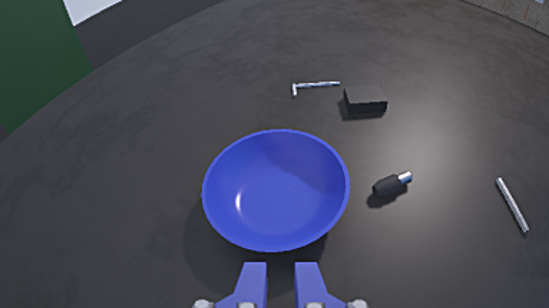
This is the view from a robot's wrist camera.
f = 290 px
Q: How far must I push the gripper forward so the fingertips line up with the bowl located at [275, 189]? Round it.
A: Approx. 12 cm.
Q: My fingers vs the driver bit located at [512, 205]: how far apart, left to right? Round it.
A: 20 cm to the right.
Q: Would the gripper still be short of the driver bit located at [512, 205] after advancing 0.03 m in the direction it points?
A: Yes.
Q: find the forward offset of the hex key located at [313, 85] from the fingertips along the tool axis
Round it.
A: Approx. 23 cm.
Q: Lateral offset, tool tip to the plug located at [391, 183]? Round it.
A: 9 cm to the right.
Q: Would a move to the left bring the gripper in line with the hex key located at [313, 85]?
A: No.
